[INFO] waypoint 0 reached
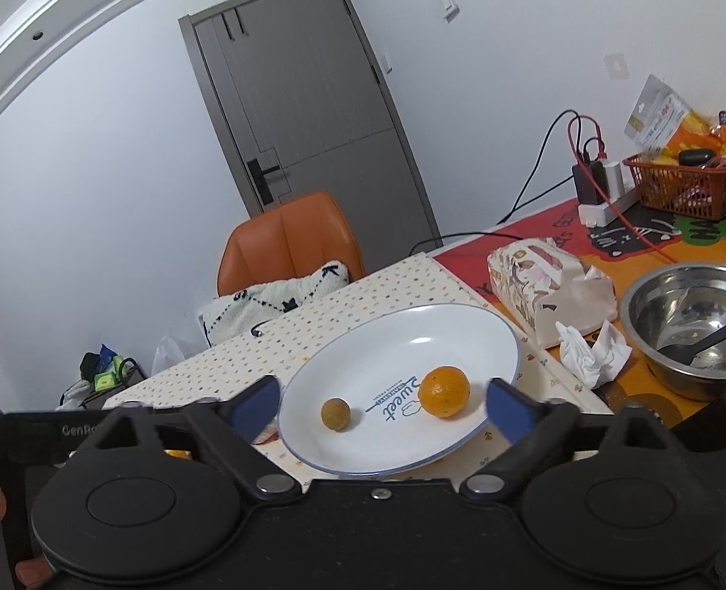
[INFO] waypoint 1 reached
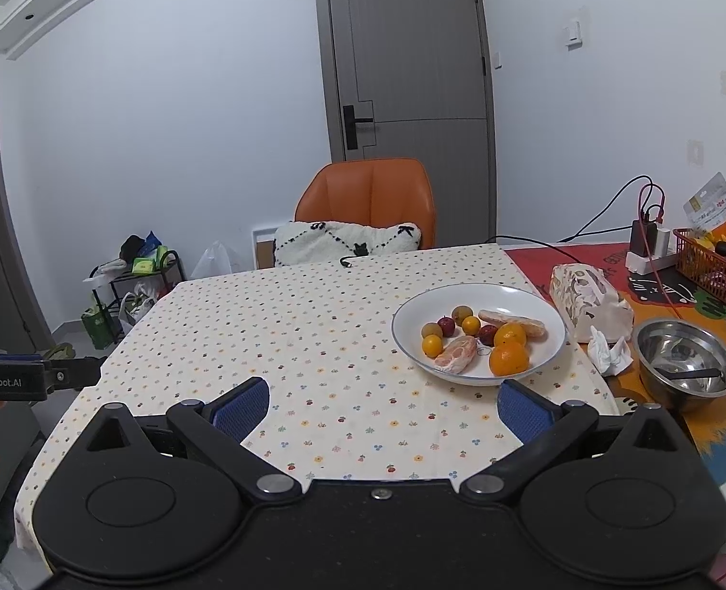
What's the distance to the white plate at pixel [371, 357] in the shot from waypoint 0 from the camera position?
358 mm
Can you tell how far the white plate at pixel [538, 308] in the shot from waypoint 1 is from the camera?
419 mm
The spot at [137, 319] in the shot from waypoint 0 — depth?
1704 mm
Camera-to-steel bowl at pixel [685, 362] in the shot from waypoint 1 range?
286 mm
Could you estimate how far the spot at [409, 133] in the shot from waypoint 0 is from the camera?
1660 mm
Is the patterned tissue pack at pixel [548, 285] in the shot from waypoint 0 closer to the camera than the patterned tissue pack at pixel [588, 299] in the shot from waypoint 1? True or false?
true
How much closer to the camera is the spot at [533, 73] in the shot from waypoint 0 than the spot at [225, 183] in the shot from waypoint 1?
1109 mm
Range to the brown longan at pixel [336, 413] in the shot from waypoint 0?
284 mm
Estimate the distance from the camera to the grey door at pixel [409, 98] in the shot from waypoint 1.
1638 mm
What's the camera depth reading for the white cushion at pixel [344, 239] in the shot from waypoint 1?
1067 mm
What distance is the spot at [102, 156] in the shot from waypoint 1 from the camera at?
1659 mm
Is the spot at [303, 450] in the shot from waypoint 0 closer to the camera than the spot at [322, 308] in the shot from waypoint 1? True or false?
true
